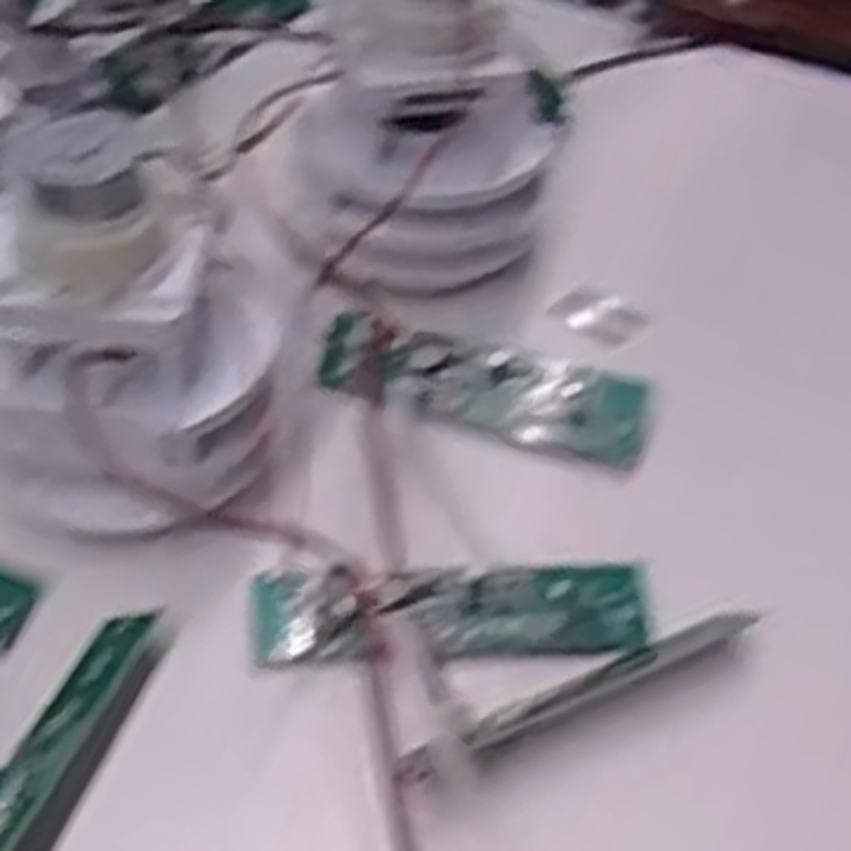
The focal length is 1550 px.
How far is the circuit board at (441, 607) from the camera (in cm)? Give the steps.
Edge pixels: (247, 619), (649, 611)
Actual size ≈ 8.7 cm
Apparent size = √((649 − 247)² + (619 − 611)²) = 402 px
Distance = focal length × actual size / apparent size = 1550 × 8.7 / 402 = 33.5 cm
